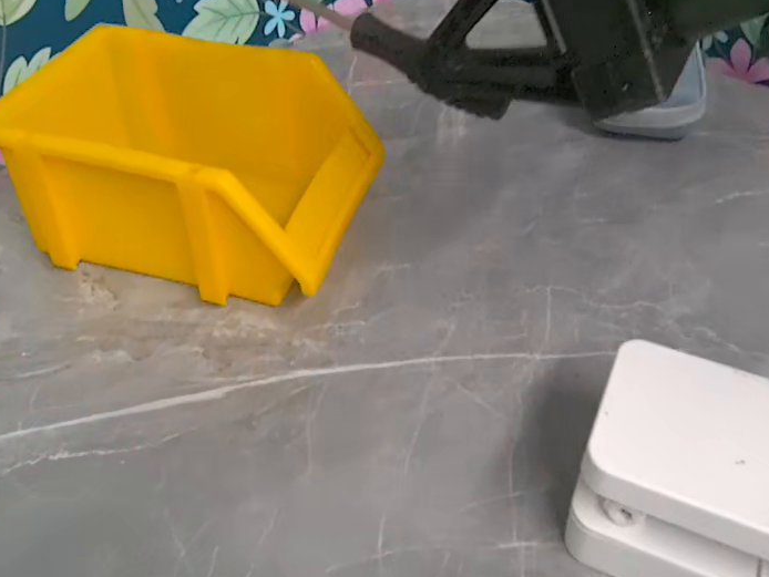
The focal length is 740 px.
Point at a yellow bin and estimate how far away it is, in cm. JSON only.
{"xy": [249, 151], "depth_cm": 45.8}
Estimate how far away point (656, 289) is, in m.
0.40
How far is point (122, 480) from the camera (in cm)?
31.6
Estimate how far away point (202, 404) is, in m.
0.34
